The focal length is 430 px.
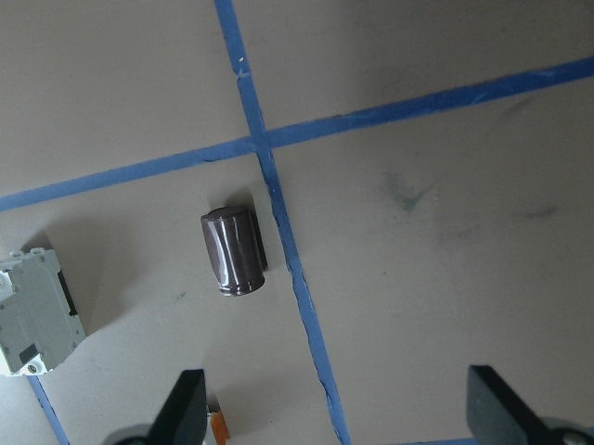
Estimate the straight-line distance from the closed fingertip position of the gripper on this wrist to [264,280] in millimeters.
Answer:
121

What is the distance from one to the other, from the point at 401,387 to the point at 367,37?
0.743 ft

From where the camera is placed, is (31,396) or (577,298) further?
(31,396)

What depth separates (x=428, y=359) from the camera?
0.942 ft

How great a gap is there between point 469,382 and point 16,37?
31.1cm

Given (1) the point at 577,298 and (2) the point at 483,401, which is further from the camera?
(1) the point at 577,298

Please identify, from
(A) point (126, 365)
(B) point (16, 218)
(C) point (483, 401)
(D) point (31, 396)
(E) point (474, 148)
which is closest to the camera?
(C) point (483, 401)

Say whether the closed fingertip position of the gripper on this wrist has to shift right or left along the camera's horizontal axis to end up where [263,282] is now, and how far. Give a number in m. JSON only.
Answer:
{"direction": "left", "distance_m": 0.036}

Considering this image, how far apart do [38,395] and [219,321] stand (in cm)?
18.1

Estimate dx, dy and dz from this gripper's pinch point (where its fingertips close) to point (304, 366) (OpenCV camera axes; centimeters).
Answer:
(-0.9, 4.4, 14.3)

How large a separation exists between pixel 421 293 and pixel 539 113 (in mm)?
124

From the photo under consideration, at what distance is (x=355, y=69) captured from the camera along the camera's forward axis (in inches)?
9.45

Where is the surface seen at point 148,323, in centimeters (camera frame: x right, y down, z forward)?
(-11.2, 7.4, 31.3)

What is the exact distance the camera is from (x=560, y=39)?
22.0 centimetres

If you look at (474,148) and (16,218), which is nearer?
(474,148)

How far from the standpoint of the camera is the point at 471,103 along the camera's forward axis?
0.236 meters

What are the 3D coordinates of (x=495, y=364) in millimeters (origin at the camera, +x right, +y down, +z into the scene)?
(127, 94, 281)

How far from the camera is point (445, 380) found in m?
0.290

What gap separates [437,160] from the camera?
24.8 centimetres

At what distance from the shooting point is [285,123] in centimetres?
25.5

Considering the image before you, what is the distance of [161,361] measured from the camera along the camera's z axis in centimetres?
32.1

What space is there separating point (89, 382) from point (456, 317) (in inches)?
11.08

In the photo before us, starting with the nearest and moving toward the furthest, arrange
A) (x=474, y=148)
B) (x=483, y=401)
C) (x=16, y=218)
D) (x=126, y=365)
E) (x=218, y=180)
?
(x=483, y=401) < (x=474, y=148) < (x=218, y=180) < (x=16, y=218) < (x=126, y=365)

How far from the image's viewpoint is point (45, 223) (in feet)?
0.987

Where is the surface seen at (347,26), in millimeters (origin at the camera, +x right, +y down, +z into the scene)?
(25, -107, 234)

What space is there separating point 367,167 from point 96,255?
0.197 m

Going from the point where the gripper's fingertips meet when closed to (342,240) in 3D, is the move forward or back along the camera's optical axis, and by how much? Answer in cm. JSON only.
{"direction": "forward", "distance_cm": 11.1}
